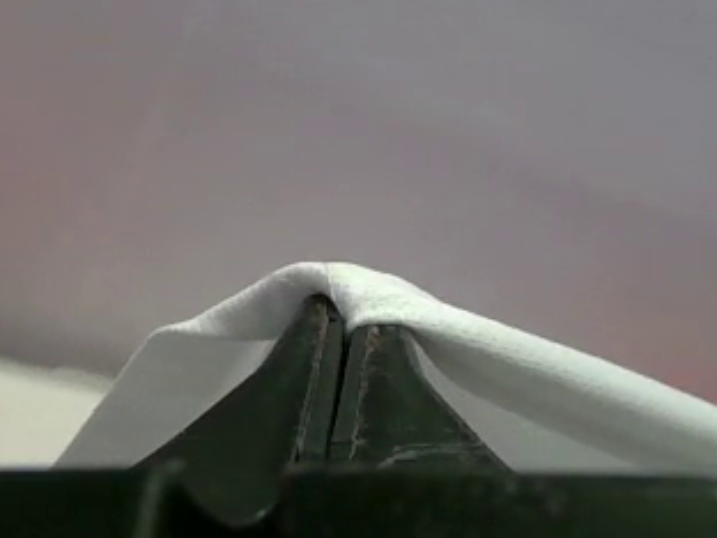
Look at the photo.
**Give me the range from the camera to point (1, 323).**
860 mm.

**Is point (54, 339) less than 400 mm away from where the picture was taken?**
Nope.

**Please determine how far apart point (54, 339) and point (626, 339) are.**
580 mm.

